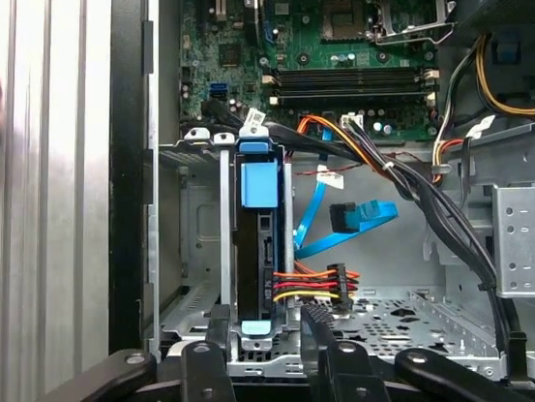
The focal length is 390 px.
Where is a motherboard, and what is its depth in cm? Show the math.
Pixel: (286, 38)
Edge pixels: (181, 36), (429, 39)
Span in pixels = √((429 − 181)² + (39 − 36)²) = 248 px
Actual span ≈ 23.2 cm
Depth = focal length × actual span / span in pixels = 390 × 23.2 / 248 = 36.5 cm
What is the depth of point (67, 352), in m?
0.389
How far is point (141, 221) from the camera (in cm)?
21.5
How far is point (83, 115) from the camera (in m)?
0.403
